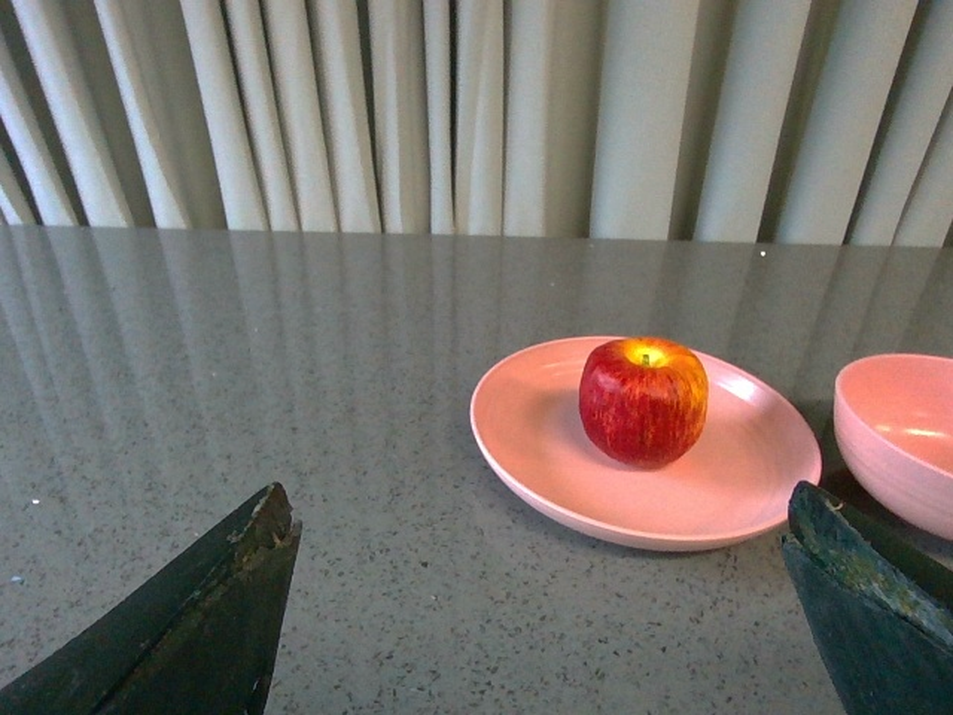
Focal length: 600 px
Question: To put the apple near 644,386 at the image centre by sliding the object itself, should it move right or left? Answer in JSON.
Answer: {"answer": "left"}

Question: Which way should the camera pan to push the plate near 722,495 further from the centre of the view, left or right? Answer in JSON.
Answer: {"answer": "left"}

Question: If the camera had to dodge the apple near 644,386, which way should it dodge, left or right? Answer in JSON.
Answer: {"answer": "left"}

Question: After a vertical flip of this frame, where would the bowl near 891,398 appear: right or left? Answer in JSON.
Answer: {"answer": "right"}

